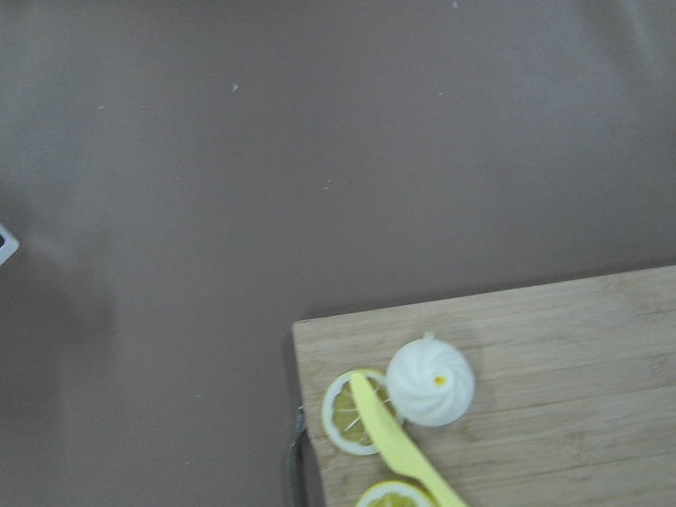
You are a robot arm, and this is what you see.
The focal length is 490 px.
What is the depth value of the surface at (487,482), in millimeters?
339 millimeters

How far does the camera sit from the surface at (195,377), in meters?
0.375 meters

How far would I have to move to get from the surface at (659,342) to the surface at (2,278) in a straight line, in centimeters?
51.2 centimeters

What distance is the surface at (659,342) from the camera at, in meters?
0.359 meters

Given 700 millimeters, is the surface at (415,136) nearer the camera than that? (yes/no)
yes

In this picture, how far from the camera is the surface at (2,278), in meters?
0.398 meters

